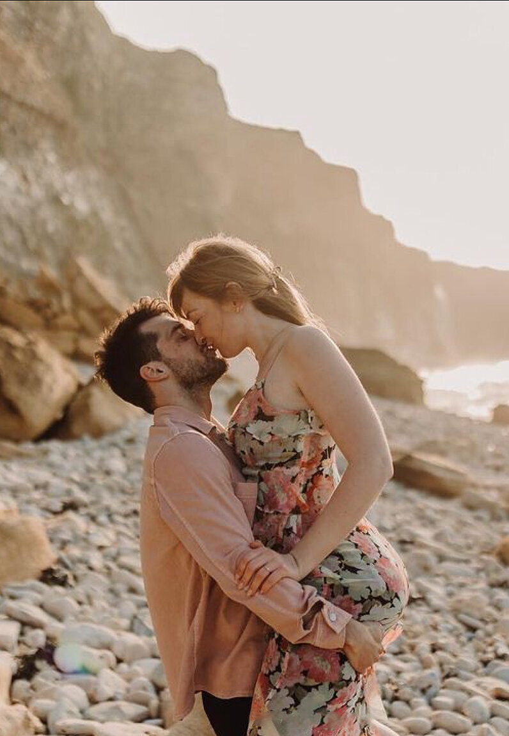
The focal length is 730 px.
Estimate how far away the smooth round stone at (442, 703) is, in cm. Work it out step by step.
Edge pixels: (431, 702), (454, 704)
Actual size ≈ 12.4 cm
Size in pixels = √((454 − 431)² + (704 − 702)²) = 23 px
Distance = focal length × actual size ÷ size in pixels = 730 × 12.4 ÷ 23 = 393.6 cm
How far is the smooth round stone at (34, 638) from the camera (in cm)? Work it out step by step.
Edge pixels: (20, 639), (46, 639)
Actual size ≈ 13.5 cm
Size in pixels = 46 − 20 = 26 px
Distance = focal length × actual size ÷ size in pixels = 730 × 13.5 ÷ 26 = 379.0 cm
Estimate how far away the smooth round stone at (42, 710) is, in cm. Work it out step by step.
Edge pixels: (28, 705), (56, 705)
Actual size ≈ 12.6 cm
Size in pixels = 56 − 28 = 28 px
Distance = focal length × actual size ÷ size in pixels = 730 × 12.6 ÷ 28 = 328.5 cm
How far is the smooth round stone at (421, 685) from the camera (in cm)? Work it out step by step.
Edge pixels: (405, 684), (441, 684)
Actual size ≈ 20.1 cm
Size in pixels = 441 − 405 = 36 px
Distance = focal length × actual size ÷ size in pixels = 730 × 20.1 ÷ 36 = 407.6 cm
